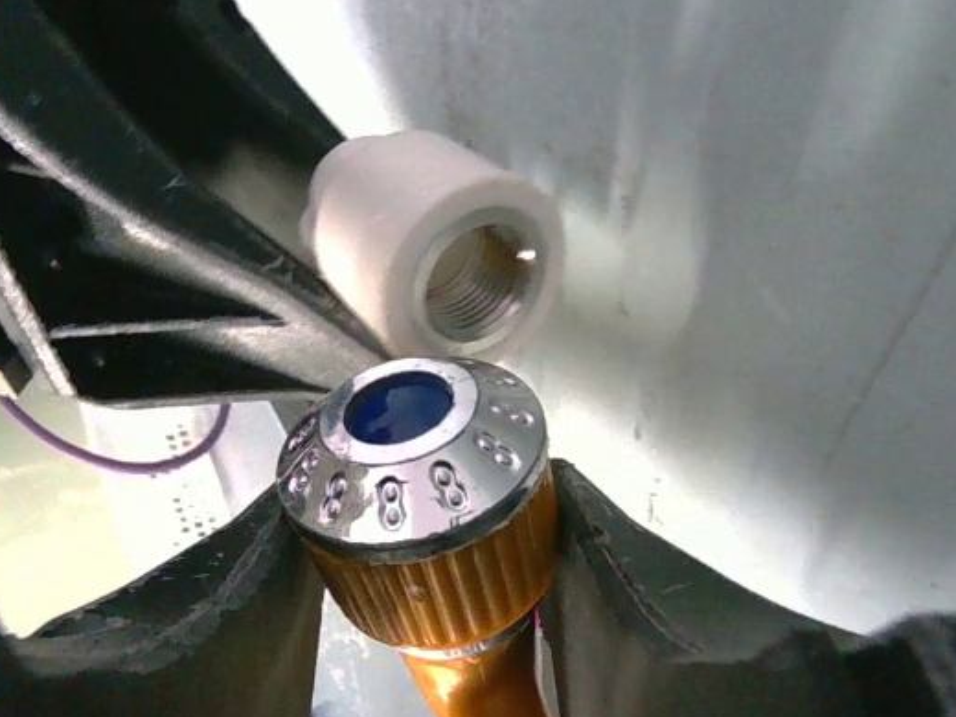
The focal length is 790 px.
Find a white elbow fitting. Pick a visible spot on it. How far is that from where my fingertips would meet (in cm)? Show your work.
Where the fingertips would meet: at (432, 471), depth ≈ 14.9 cm
White elbow fitting: at (427, 228), depth ≈ 12.5 cm
Ahead = object depth - fingertip depth = 12.5 - 14.9 = -2.4 cm
Right of the fingertips ≈ -0.1 cm
Down from the fingertips ≈ -4.1 cm
Distance = √(ahead² + right² + down²) = √((-2.4)² + (-0.1)² + (-4.1)²) = 4.8 cm
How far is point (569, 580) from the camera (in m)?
0.088
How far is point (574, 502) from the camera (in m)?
0.111
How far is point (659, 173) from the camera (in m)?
0.131
